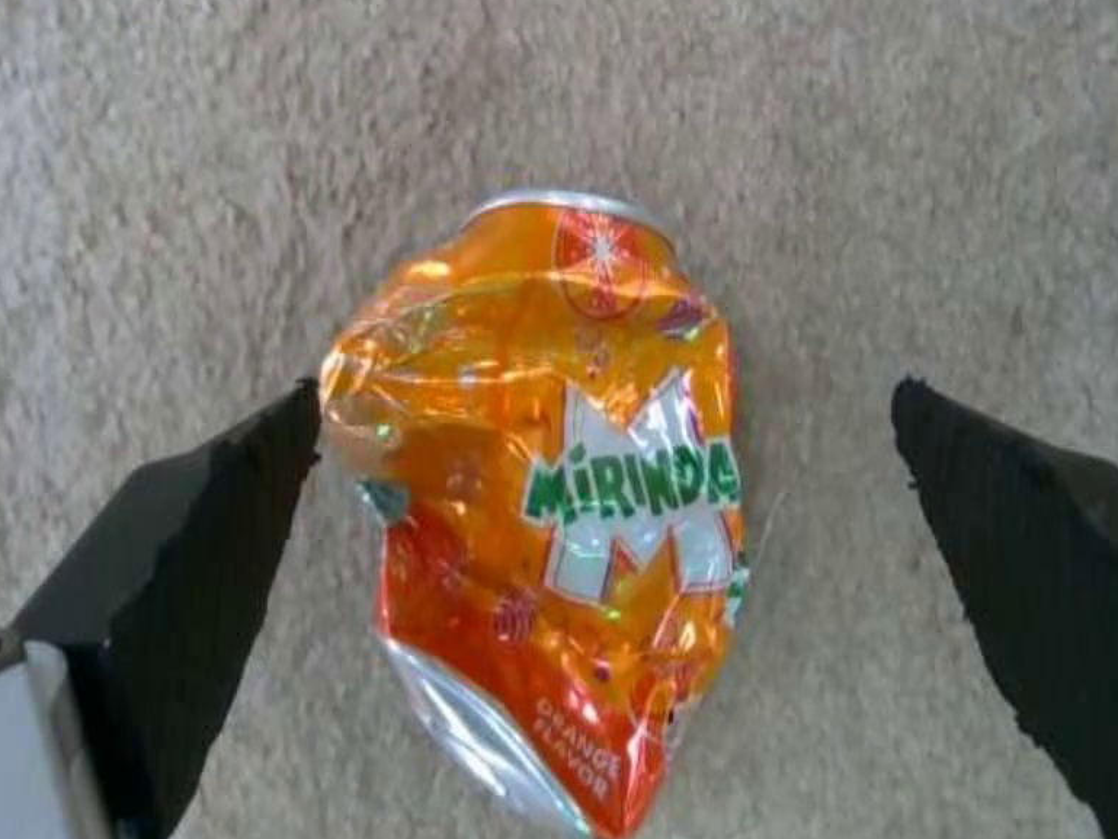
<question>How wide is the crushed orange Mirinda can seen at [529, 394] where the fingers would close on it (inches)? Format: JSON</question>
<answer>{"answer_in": 2.7}</answer>
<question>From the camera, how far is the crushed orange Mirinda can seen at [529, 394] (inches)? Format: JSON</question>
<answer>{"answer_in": 5.1}</answer>
